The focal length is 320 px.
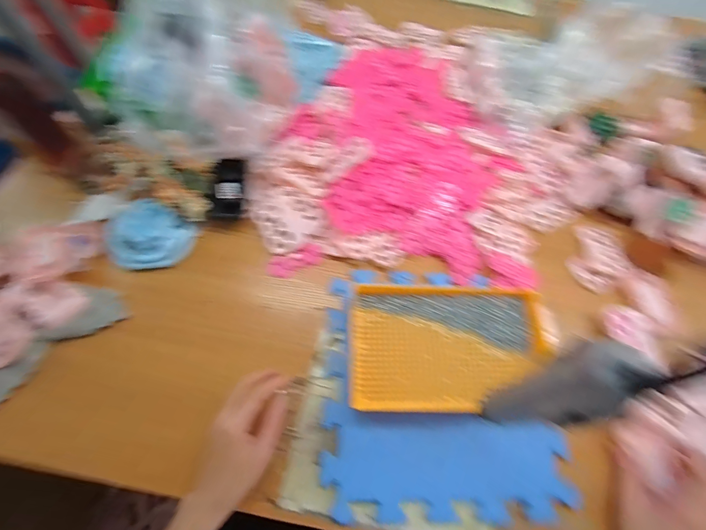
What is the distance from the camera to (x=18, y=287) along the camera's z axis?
39.1 cm

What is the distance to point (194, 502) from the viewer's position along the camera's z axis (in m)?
0.308

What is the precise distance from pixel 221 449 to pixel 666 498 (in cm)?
47.1

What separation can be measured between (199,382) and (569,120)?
2.416 ft

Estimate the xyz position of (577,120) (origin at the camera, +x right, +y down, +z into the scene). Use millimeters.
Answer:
(410, -263, 580)

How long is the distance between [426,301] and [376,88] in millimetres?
409

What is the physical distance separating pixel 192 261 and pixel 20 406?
0.242 m

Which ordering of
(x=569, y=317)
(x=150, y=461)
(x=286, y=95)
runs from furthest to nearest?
(x=286, y=95)
(x=569, y=317)
(x=150, y=461)

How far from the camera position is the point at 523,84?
0.568m

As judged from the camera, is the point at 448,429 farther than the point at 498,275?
No

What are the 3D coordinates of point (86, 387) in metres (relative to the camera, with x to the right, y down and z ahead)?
(-0.317, 0.145, 0.377)

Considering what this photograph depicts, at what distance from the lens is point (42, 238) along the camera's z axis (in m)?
0.419

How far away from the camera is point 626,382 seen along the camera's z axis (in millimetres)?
161

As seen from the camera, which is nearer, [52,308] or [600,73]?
[52,308]

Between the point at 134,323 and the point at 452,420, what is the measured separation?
16.33 inches

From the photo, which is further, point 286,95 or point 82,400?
point 286,95

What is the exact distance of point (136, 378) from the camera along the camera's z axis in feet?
1.270

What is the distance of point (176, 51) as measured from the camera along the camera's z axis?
1.299 feet

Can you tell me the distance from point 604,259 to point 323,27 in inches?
27.33

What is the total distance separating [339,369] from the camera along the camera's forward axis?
1.302 feet

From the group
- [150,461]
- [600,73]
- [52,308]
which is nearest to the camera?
[150,461]

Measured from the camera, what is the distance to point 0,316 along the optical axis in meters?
0.375

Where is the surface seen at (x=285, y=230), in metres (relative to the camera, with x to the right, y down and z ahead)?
(-0.100, -0.051, 0.470)
